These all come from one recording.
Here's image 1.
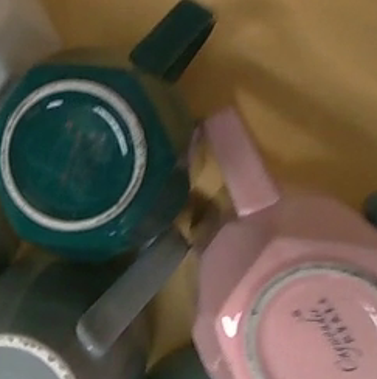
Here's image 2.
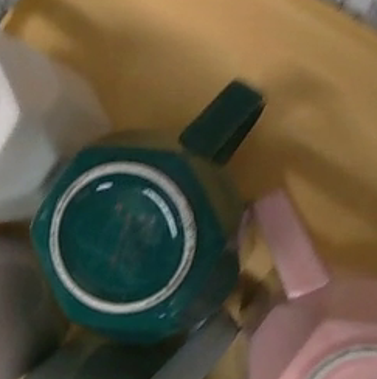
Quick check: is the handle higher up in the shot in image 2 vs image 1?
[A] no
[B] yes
A
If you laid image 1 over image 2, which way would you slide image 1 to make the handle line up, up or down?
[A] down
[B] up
A
